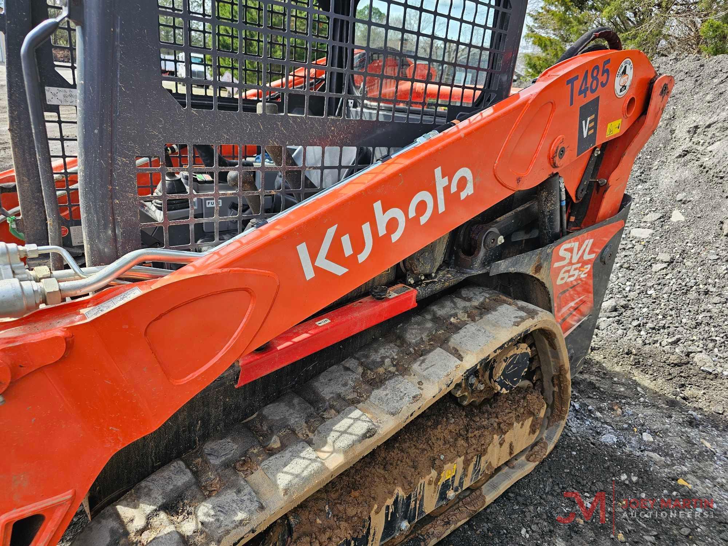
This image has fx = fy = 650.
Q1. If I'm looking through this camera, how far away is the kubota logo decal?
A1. 1.70 metres from the camera.

